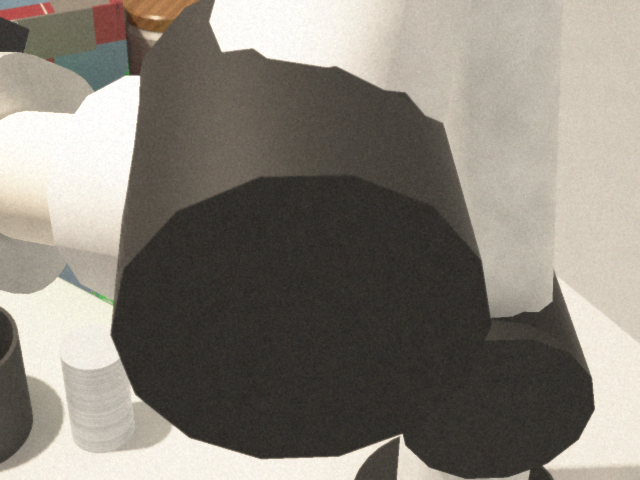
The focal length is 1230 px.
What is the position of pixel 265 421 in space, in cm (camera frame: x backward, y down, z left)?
(-34.3, 5.1, 1.5)

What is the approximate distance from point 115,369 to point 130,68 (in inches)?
14.46

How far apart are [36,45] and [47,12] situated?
0.028 meters

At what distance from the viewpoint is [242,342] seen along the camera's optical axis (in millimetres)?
325

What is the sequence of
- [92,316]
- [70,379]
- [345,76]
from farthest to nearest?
[92,316] > [70,379] > [345,76]

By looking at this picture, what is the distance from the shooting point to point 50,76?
0.463 m

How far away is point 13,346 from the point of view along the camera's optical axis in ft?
2.569

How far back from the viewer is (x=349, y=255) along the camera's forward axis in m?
0.309

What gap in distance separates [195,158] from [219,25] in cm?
6.3

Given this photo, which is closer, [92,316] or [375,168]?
[375,168]

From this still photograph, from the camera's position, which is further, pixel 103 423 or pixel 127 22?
pixel 127 22

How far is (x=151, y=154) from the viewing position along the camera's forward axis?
1.101ft

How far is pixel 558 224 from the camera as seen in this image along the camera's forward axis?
2375 millimetres

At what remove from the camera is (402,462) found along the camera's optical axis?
709 mm

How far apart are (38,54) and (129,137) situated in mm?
625

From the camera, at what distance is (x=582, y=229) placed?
2364 mm

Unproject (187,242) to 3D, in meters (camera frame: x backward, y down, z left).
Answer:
(-0.303, 0.001, 0.033)

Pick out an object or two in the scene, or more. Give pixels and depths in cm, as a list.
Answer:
- cylinder [96, 390]: 78.1 cm
